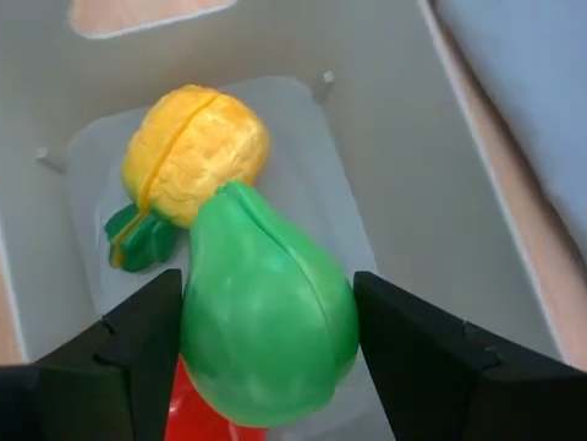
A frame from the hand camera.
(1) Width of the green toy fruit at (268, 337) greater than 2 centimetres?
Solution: Yep.
